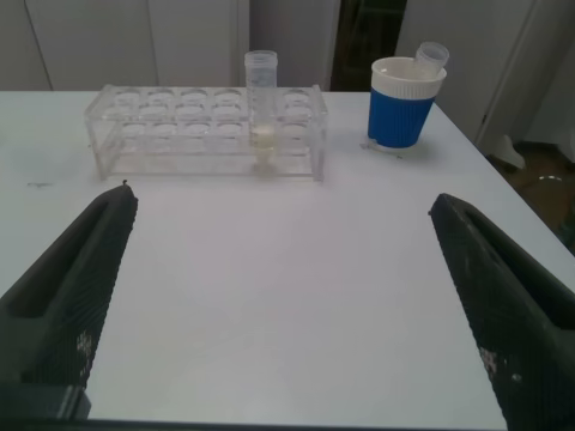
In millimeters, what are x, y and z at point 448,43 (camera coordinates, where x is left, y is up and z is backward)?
(-579, 622, -1467)

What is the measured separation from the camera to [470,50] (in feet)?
4.820

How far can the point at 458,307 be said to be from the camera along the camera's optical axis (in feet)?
0.984

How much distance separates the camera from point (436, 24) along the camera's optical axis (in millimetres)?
1439

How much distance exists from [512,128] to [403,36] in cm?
68.9

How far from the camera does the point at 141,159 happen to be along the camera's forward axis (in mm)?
421

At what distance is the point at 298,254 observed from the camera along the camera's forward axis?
0.331m

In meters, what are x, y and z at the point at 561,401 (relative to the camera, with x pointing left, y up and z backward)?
(-0.049, -0.034, -0.074)

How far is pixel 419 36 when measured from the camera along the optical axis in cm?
146.9

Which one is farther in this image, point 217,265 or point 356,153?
point 356,153

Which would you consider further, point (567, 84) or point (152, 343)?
point (567, 84)

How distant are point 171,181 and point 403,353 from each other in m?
0.272

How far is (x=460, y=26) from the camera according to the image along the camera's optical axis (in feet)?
4.683

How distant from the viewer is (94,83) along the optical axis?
1.330 metres

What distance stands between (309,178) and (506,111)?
60.59 inches

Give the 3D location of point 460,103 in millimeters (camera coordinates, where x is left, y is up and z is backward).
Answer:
(-671, 437, -1586)

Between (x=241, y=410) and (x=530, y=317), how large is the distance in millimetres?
188

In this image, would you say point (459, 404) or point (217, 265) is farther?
point (217, 265)

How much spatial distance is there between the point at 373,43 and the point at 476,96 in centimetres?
145.0

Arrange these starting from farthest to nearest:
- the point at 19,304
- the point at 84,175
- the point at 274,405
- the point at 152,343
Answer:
the point at 84,175 → the point at 152,343 → the point at 274,405 → the point at 19,304

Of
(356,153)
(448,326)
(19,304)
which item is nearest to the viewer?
(19,304)

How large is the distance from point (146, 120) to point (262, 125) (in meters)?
0.117

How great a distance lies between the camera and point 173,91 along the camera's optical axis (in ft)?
1.378
